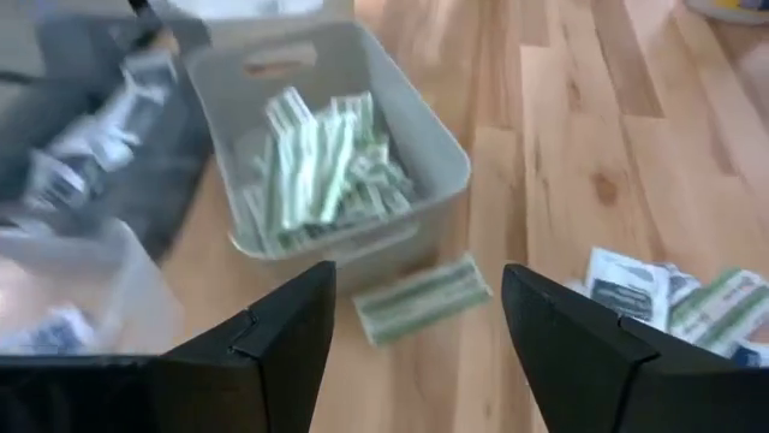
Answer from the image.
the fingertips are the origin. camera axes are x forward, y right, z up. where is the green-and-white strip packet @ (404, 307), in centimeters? [14.3, 0.1, -3.6]
